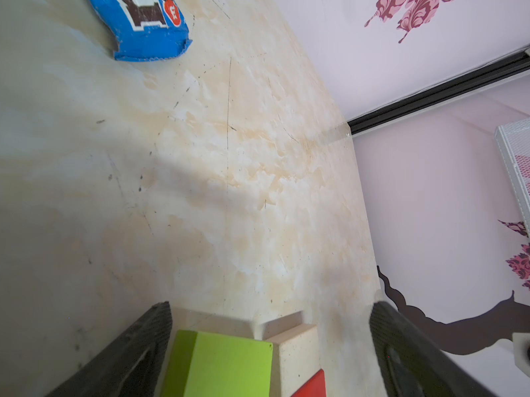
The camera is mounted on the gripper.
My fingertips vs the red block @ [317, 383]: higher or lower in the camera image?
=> In the camera image, the fingertips appear higher than the red block @ [317, 383].
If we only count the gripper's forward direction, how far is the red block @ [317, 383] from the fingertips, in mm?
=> 24 mm or so.
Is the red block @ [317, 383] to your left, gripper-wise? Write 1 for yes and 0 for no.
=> 0
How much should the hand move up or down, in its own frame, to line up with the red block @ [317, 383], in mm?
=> Go 106 mm down.
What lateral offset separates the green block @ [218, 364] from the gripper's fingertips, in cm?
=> Best guess: 2.2 cm left.
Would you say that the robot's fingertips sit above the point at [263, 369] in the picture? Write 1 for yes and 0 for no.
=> 1.
